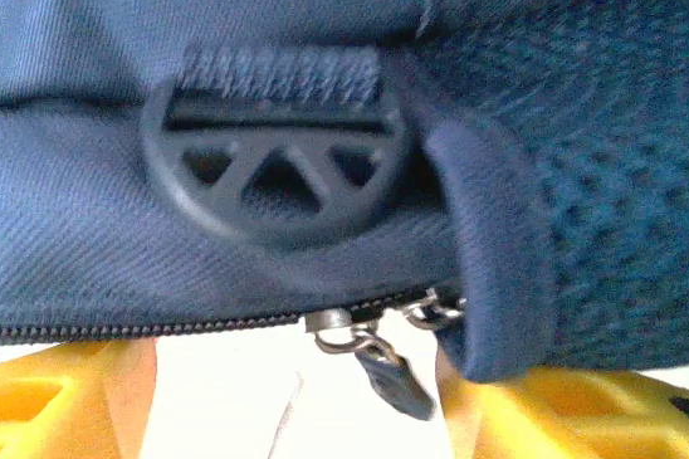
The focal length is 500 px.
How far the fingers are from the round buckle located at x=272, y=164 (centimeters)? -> about 4.6 cm
